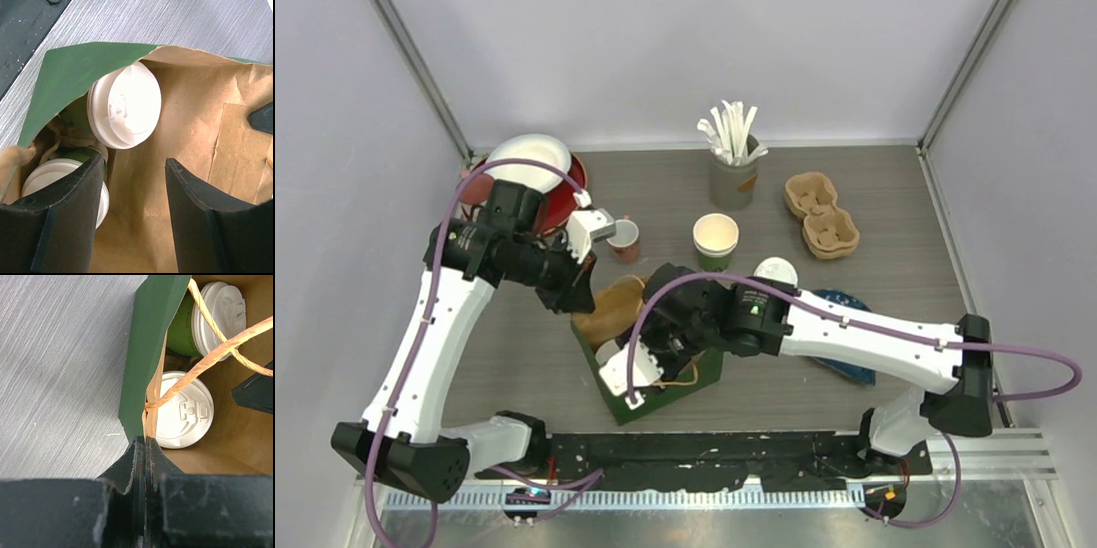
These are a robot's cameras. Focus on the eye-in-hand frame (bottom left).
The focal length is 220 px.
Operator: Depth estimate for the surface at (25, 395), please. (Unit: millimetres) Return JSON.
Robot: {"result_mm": 351}
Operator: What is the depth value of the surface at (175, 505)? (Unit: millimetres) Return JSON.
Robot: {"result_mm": 32}
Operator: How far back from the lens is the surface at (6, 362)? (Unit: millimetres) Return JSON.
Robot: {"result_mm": 336}
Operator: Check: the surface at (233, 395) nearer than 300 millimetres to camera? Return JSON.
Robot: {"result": true}
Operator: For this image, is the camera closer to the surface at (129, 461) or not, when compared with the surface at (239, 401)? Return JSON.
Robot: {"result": true}
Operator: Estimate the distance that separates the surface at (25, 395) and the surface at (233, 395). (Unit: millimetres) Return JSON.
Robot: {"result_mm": 305}
